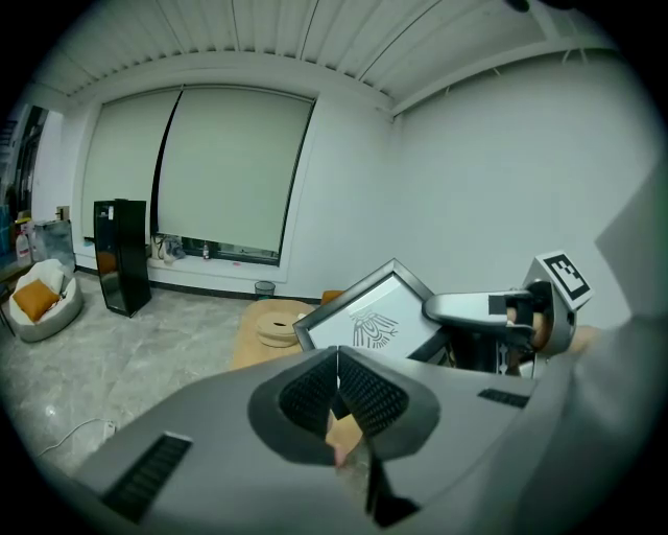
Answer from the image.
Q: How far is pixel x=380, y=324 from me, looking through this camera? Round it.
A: 0.16 meters
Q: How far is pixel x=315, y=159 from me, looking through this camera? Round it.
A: 1.51 meters
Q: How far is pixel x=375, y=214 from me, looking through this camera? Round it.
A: 1.84 meters
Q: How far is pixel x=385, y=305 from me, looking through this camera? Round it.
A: 0.17 meters
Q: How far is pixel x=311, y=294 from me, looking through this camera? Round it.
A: 1.94 meters
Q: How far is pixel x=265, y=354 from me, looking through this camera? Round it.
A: 0.63 meters
